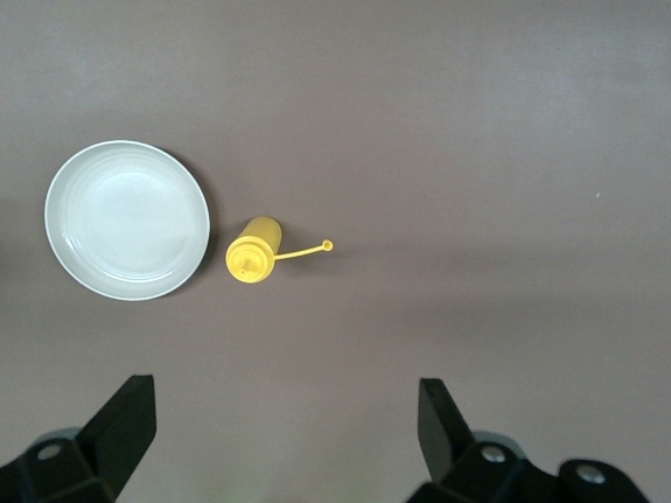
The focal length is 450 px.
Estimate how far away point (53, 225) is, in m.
0.546
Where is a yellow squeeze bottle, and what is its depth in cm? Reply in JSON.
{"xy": [251, 255], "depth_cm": 43.1}
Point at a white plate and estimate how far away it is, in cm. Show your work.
Location: (126, 211)
Opposite edges: (44, 221), (209, 221)
Apparent span = 209 − 44 = 165 px
Real span ≈ 19.8 cm
Depth = focal length × real span / apparent span = 450 × 19.8 / 165 = 54.0 cm
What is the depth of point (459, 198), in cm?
58.1
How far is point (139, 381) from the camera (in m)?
0.140
